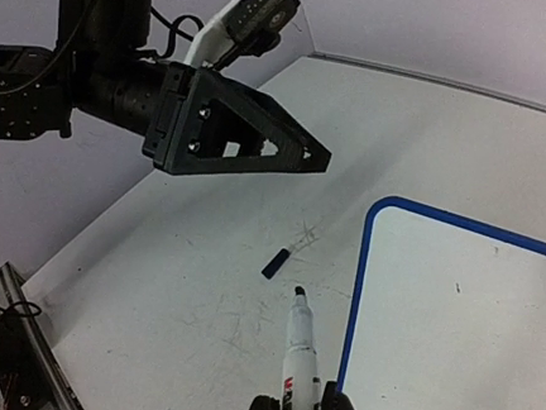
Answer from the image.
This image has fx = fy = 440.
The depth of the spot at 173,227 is 622 millimetres.
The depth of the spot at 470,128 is 573 millimetres.
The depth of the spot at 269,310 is 471 millimetres.
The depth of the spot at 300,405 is 92 millimetres.
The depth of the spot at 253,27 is 277 millimetres.
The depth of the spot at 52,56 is 300 millimetres.
